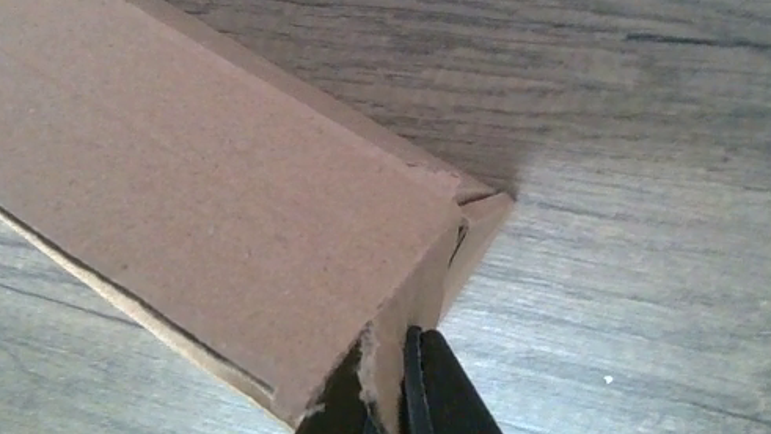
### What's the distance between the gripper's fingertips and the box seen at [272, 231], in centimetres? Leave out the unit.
2.9

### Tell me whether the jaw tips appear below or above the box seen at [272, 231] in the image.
below

